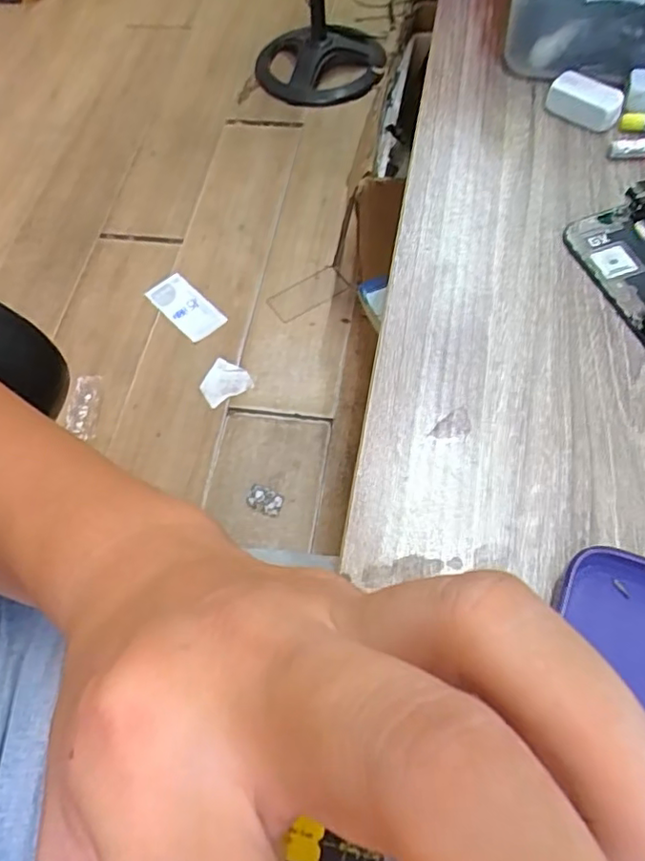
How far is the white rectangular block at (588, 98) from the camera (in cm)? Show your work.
Edge pixels: (548, 88), (619, 117)
Actual span ~ 3.4 cm
Span in pixels = sqrt((619 - 548)**2 + (117 - 88)**2) = 77 px
Focal length ~ 620 px
Distance = focal length * actual span / span in pixels = 620 * 3.4 / 77 = 27.4 cm
